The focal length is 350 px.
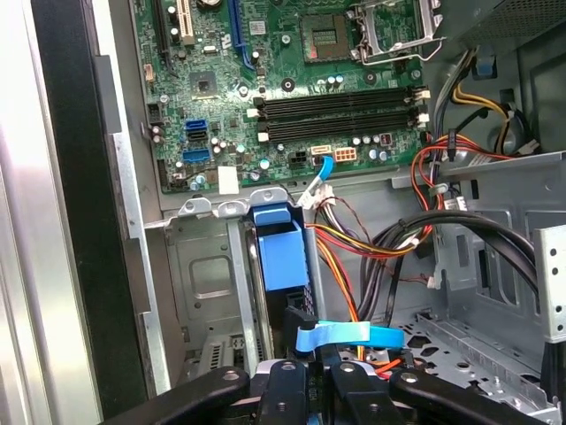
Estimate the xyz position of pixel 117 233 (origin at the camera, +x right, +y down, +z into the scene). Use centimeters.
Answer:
(-6.8, 0.7, 14.3)

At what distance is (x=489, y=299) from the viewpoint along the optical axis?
27.8cm

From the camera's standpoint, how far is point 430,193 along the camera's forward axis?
1.035ft

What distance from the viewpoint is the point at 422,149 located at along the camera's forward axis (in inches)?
12.03

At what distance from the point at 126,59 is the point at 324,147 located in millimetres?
171

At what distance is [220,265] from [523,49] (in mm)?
361

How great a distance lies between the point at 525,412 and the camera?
0.189 m

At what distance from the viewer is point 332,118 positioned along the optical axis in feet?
1.023

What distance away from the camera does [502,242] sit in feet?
0.765

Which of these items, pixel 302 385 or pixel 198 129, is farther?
pixel 198 129

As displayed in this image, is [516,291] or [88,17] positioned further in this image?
[516,291]

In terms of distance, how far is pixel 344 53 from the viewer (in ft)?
1.031

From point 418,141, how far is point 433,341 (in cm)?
18.0

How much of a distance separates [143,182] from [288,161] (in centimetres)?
12.1

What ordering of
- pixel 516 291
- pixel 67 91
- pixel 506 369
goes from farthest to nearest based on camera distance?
pixel 516 291 > pixel 506 369 > pixel 67 91

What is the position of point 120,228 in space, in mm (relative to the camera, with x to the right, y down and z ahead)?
(-67, 5, 144)

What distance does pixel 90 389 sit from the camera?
0.149 metres

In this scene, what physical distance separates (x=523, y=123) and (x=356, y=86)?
17.6cm

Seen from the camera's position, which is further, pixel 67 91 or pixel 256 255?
pixel 256 255

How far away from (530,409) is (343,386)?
0.521 feet

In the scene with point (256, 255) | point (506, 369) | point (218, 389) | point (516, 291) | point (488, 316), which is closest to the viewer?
point (218, 389)

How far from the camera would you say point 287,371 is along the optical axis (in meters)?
0.112

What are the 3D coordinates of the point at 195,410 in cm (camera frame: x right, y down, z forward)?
(-2.3, 5.1, 9.2)
